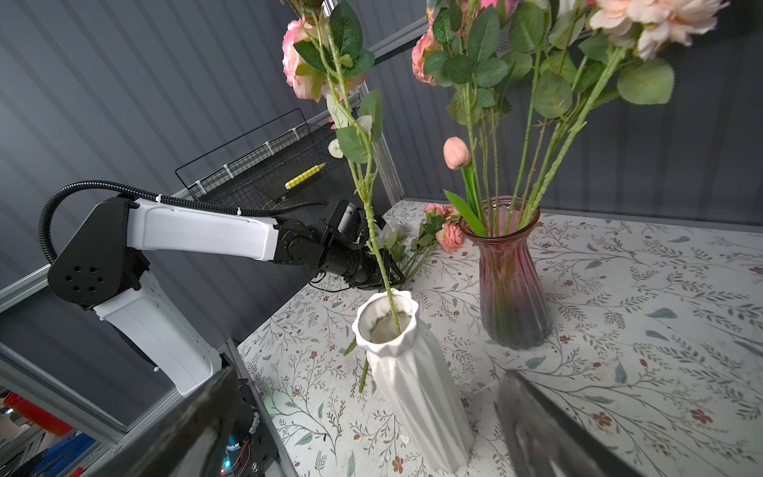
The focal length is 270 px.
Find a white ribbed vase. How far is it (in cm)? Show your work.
Location: (416, 391)
Endpoints: (384, 397), (447, 367)
Size in pixels = √((447 − 384)² + (397 − 367)²) = 70 px
Physical size ≈ 7.3 cm
Depth = focal length × physical size / size in pixels = 270 × 7.3 / 70 = 28.2 cm
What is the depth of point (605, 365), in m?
0.366
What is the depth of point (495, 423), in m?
0.365
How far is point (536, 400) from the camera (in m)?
0.079
